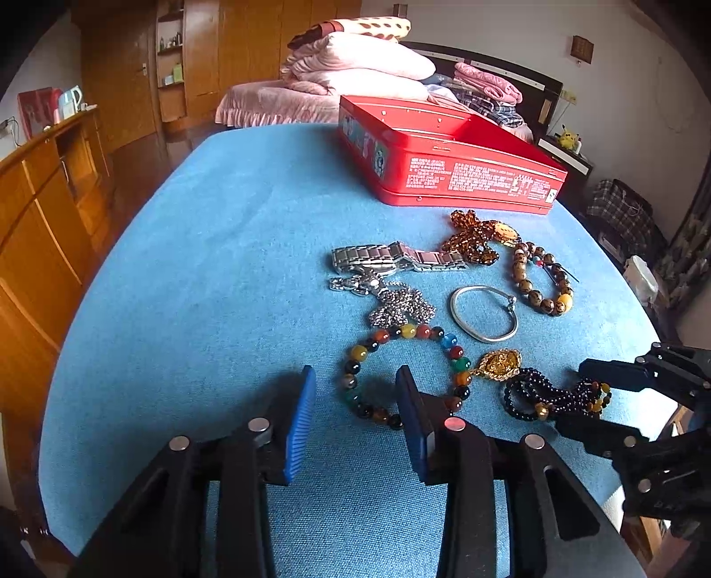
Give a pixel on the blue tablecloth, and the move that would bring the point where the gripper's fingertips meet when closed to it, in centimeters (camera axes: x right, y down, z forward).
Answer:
(213, 248), offset (-10.3, -7.4, 4.6)

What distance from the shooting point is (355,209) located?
8.71 inches

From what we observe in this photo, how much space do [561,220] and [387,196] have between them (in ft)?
0.853

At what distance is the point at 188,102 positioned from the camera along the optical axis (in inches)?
78.32

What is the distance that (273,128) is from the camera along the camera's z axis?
0.375 metres

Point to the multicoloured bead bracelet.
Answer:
(402, 331)

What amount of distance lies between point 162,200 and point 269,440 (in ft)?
0.898

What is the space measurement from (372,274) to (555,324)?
0.141 m

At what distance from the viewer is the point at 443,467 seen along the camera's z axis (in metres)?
0.064

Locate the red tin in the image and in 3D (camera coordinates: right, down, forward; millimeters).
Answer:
(444, 147), at (74, -128, 190)

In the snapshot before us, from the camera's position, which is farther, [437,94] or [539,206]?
[437,94]

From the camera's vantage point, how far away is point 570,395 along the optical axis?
11.5 centimetres

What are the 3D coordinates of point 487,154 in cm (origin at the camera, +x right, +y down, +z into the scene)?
(12.1, -13.5, 20.1)

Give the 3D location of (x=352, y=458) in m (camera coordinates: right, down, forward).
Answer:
(-0.001, 0.066, 0.103)

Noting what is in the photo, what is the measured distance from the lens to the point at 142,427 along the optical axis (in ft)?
0.305

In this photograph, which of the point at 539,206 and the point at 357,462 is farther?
the point at 539,206

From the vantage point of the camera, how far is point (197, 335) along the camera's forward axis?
5.18 inches

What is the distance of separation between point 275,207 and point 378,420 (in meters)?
0.185

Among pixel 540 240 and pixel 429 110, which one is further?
pixel 429 110

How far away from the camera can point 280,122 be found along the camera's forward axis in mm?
1076
